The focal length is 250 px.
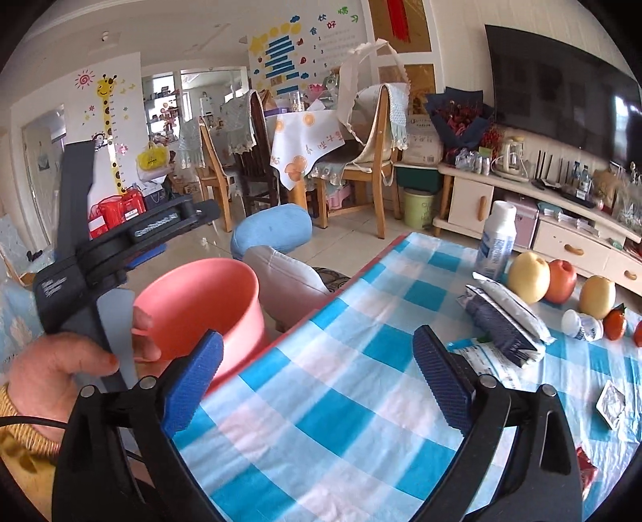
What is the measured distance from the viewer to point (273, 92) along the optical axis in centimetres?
205.5

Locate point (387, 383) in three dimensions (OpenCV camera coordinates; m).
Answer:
(0.074, 0.127, 0.228)

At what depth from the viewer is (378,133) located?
1141 millimetres

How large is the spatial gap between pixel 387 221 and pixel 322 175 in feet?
1.844

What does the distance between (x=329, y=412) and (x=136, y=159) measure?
3423mm

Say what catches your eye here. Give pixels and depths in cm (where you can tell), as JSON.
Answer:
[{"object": "green bin", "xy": [417, 209], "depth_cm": 145.4}, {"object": "TV cabinet", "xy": [551, 242]}, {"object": "small silver wrapper", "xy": [610, 401]}, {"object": "blue headrest", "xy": [273, 233], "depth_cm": 65.3}, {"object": "dark snack packet", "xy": [501, 317], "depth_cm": 21.2}, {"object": "red wrapper", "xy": [586, 470]}]

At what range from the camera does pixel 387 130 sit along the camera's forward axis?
1131 mm

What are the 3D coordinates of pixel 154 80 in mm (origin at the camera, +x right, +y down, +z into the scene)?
(-2620, -2932, 2467)

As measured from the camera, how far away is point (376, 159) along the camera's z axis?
122.9 cm

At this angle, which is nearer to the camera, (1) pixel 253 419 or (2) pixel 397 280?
(1) pixel 253 419

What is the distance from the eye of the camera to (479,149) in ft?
3.622

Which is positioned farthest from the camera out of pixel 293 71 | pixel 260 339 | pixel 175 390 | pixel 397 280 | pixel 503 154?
pixel 293 71

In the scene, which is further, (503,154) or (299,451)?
(503,154)

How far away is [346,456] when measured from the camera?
0.165 m

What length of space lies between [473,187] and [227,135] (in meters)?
1.502

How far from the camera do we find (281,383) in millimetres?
239

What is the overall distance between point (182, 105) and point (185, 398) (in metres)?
4.594

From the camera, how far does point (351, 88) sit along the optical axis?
1036 mm
